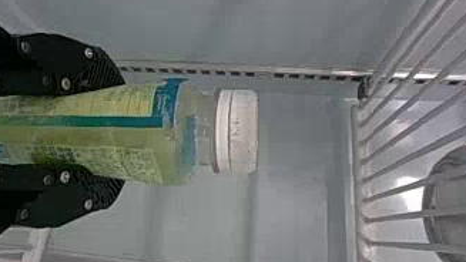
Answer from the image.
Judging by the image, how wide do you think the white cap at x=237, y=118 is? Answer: 18mm
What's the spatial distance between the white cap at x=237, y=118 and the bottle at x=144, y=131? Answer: 41mm
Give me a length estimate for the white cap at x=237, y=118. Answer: 37mm
